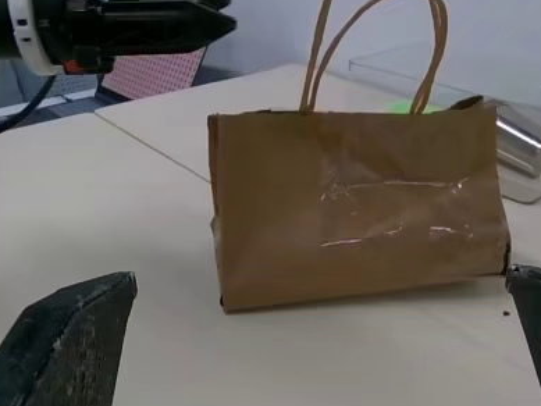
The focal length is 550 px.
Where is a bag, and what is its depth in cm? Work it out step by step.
Pixel: (356, 212)
Opposite edges: (208, 141), (494, 108)
Span in pixels = sqrt((494 - 208)^2 + (141 - 108)^2) = 288 px
True span ≈ 19.9 cm
Depth = focal length * true span / span in pixels = 550 * 19.9 / 288 = 38.0 cm
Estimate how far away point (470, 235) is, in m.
0.386
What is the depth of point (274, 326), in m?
0.372
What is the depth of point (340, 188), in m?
0.379
